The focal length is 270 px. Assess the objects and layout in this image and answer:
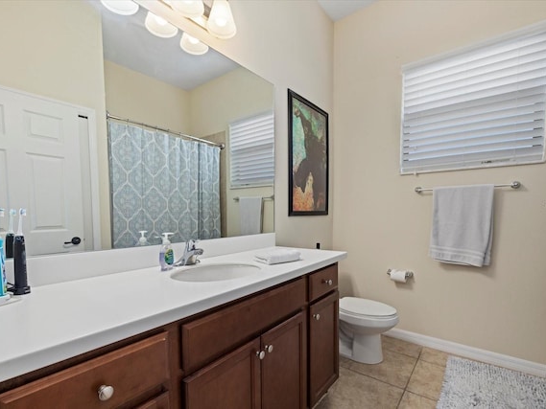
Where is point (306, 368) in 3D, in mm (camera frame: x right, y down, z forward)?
(158, 776, 1255)

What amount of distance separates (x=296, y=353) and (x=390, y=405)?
2.53 feet

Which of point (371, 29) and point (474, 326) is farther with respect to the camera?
point (371, 29)

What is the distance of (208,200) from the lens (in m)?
1.49

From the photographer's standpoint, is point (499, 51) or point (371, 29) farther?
point (371, 29)

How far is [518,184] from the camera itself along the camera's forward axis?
5.75 ft

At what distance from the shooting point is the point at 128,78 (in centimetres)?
116

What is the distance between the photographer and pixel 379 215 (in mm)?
2318

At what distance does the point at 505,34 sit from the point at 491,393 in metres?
2.27

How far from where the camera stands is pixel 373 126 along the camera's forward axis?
233cm

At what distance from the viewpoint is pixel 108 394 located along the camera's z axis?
0.55 m

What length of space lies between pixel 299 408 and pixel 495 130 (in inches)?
83.3

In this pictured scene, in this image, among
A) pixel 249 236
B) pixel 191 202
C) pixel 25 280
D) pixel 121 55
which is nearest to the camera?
pixel 25 280

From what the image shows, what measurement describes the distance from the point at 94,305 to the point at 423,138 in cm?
232

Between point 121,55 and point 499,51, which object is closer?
point 121,55

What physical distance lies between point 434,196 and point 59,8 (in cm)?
235

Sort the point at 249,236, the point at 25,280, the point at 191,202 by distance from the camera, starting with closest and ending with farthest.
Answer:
the point at 25,280 < the point at 191,202 < the point at 249,236

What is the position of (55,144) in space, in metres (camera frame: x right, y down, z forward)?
(-0.77, -0.21, 0.93)

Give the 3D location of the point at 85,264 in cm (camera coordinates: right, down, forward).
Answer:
(-70, 23, 99)

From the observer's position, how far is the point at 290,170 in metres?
2.03

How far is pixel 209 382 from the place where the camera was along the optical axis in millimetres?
789

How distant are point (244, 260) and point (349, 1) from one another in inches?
93.5

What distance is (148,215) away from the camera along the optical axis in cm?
122
